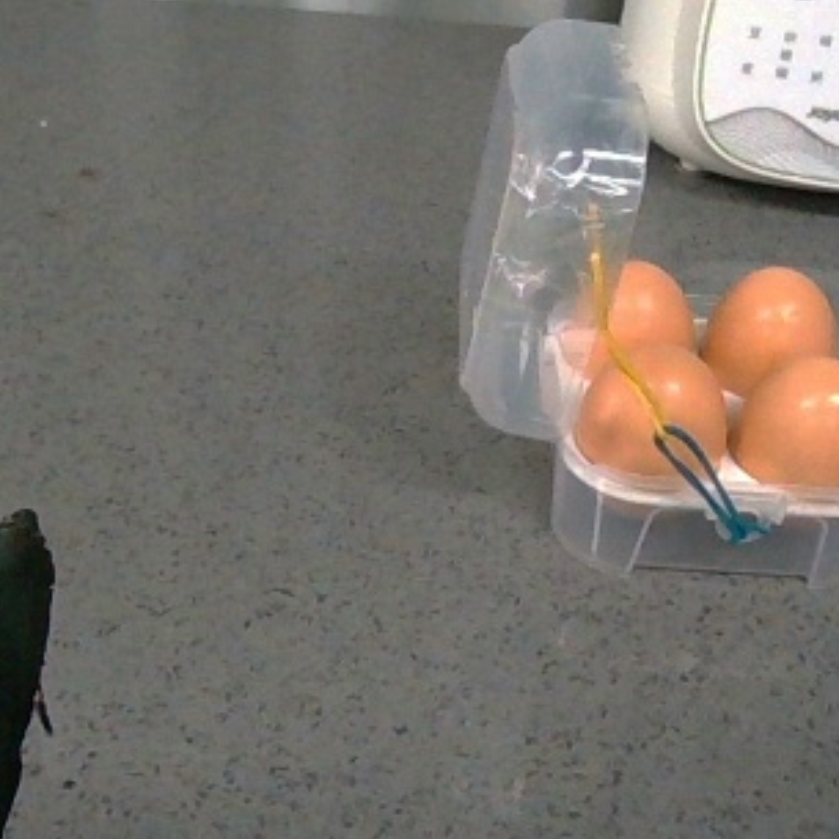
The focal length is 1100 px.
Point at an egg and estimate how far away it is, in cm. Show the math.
Location: (812, 430)
Endpoints: (808, 486), (814, 355)
Apparent span = sqrt((814 - 808)^2 + (486 - 355)^2) = 131 px
True span ≈ 3.8 cm
Distance = focal length * true span / apparent span = 1100 * 3.8 / 131 = 31.9 cm
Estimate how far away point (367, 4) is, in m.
0.762
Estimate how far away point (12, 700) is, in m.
0.091
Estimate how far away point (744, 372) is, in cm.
34.3
